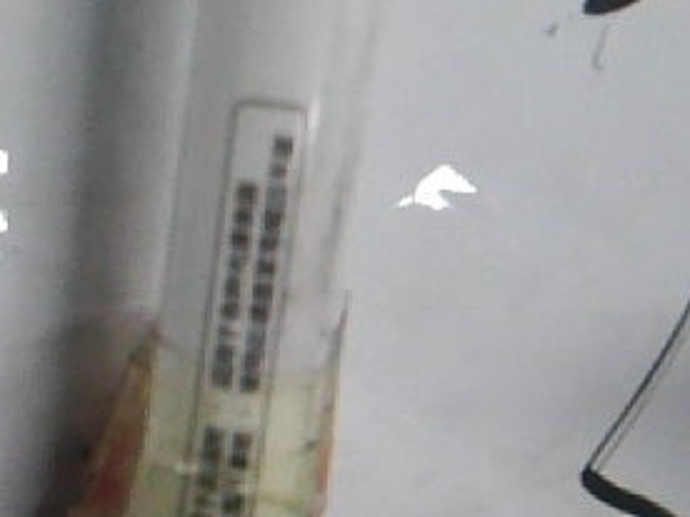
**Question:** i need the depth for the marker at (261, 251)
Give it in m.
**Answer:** 0.095 m.

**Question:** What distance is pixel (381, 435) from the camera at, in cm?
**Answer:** 13.7 cm.

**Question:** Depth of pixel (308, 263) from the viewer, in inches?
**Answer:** 3.8 in.

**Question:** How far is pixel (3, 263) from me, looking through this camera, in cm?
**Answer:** 10.7 cm.

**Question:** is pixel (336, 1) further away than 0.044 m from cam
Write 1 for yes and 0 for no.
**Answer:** 1

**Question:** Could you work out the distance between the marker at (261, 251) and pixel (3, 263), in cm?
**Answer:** 2.7 cm.

